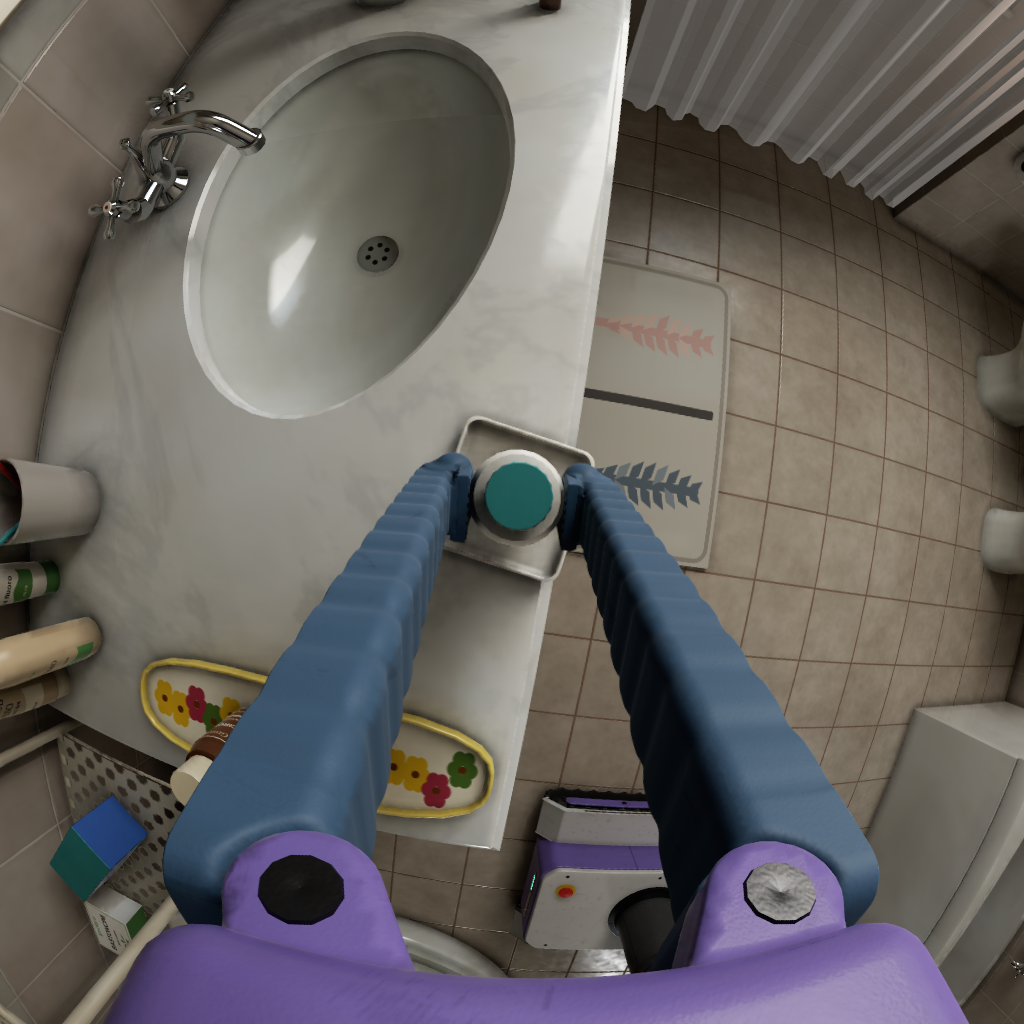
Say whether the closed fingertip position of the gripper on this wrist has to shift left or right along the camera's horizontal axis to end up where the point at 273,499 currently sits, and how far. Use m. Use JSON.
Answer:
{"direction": "left", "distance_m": 0.193}

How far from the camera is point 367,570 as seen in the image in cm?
13.7

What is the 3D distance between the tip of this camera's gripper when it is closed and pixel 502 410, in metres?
0.10

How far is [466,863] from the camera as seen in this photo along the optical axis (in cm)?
116.3

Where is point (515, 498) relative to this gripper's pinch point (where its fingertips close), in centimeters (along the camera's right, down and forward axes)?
(0.0, 0.1, -6.3)

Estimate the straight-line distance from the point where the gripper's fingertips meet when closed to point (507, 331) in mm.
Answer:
153

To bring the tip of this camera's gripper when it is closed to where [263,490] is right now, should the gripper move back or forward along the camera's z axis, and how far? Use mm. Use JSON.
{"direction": "forward", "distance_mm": 71}

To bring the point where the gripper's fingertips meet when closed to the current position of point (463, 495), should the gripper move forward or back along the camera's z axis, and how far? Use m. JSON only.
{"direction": "back", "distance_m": 0.034}

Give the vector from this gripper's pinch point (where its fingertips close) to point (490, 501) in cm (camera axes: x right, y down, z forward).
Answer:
(-1.2, 0.2, -6.4)

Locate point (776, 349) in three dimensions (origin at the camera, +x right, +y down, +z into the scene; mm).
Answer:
(703, -432, 1170)

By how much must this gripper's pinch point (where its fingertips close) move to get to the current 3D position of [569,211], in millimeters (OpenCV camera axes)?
(47, -249, 75)

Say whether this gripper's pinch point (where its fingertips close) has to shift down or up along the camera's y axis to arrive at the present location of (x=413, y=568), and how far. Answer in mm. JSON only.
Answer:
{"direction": "down", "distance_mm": 24}

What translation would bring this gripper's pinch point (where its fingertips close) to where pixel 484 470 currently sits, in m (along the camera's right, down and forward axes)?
(-0.017, -0.015, -0.035)

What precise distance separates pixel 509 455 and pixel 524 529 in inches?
1.89

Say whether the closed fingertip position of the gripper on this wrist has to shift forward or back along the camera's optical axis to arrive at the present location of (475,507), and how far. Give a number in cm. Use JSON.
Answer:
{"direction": "back", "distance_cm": 3.5}

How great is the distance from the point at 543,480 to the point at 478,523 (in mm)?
53

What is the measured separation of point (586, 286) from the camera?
0.38 metres

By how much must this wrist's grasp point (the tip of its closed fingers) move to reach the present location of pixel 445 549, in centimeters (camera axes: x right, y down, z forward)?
(-5.2, 3.6, 7.5)

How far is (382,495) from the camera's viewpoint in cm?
37.6
